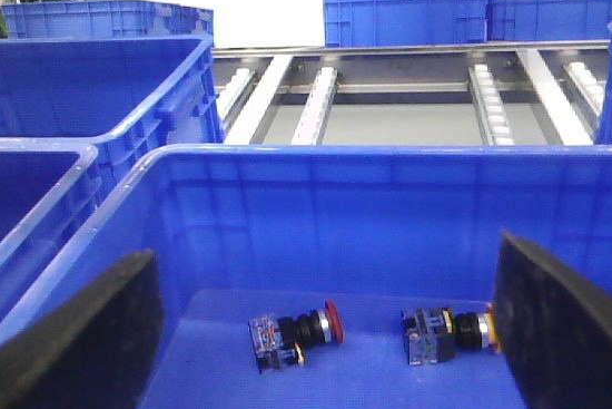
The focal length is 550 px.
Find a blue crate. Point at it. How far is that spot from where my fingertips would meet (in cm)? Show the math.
Where the fingertips would meet: pixel (329, 284), depth ≈ 11.7 cm
Blue crate: pixel (412, 16), depth ≈ 146.4 cm
Ahead = object depth - fingertip depth = 146.4 - 11.7 = 134.7 cm
Right of the fingertips ≈ 25.5 cm
Down from the fingertips ≈ -34.7 cm
Straight-line distance = √(ahead² + right² + down²) = √(134.7² + 25.5² + (-34.7)²) = 141.4 cm
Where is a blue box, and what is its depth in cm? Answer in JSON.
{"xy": [543, 16], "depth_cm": 173.6}
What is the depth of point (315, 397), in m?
0.439
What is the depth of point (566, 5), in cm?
172.0
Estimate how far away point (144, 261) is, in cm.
10.7
